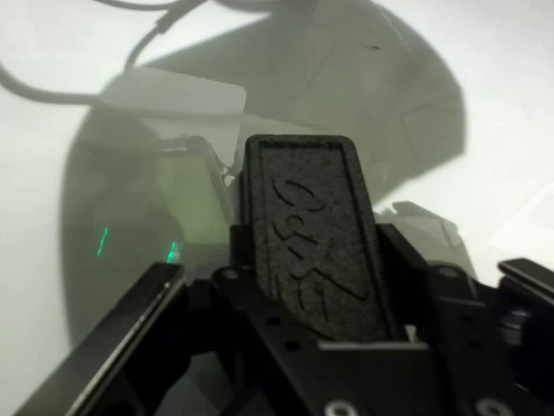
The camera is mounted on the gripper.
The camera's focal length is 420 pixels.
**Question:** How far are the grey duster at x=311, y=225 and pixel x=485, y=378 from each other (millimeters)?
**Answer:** 86 millimeters.

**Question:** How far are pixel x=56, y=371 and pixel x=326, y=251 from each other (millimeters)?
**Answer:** 94 millimeters.

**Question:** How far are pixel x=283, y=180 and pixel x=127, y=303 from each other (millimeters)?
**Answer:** 84 millimeters.

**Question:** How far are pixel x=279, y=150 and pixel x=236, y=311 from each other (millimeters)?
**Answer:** 94 millimeters.

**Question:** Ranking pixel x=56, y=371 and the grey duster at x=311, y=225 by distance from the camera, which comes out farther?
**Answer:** The grey duster at x=311, y=225.

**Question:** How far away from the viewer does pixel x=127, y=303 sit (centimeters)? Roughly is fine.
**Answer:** 10 centimeters.

